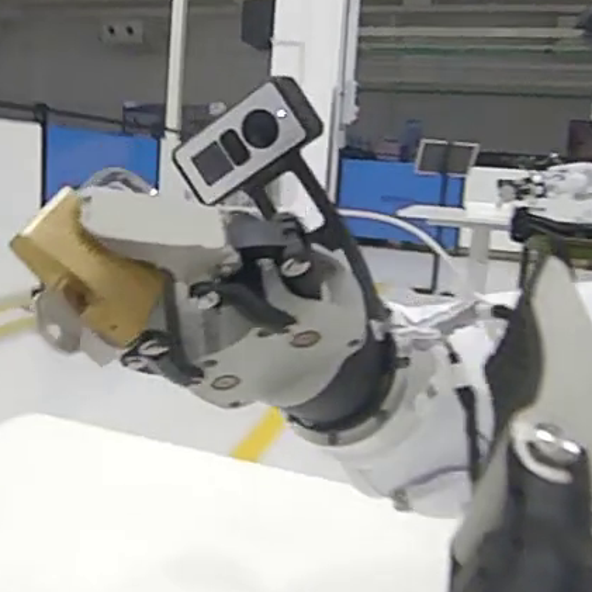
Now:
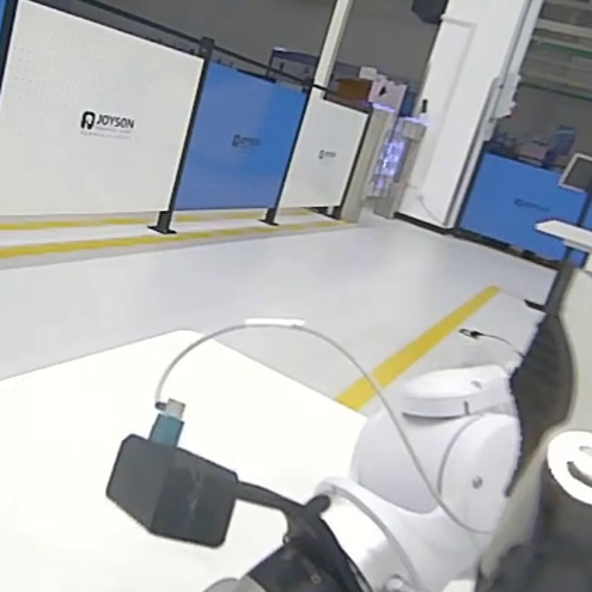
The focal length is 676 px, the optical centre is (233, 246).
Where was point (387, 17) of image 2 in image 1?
[222, 53]
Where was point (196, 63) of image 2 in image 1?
[33, 131]
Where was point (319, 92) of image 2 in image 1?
[173, 135]
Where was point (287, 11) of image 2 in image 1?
[128, 67]
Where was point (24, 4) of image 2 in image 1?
out of view
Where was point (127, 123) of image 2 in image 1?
out of view
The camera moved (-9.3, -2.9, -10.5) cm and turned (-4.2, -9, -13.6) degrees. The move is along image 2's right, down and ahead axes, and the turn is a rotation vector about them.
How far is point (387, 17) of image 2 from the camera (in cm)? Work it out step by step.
Same point in image 1: (222, 53)
Lens distortion: small
Without the rotation = (222, 53) rotated by (4.2, 9, 13.6) degrees = (383, 11)
Disparity in y = 11 - 17 = -6 px, too small to triangulate
Depth by eye ~ 879.2 cm
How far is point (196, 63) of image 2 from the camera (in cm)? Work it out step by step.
Same point in image 1: (33, 131)
Lens distortion: small
Without the rotation = (33, 131) rotated by (4.2, 9, 13.6) degrees = (178, 53)
Disparity in x = 178 - 196 = -18 px
Pixels from centre = 178 - 233 = -55 px
Depth = (focal length * move right - pixels from centre * move ahead) / disparity = (676 * (-9.3) - (-55) * (-10.5)) / (-18) = (-6286.8 - 577.5) / (-18) = -6864.3 / (-18) = 381.4 cm
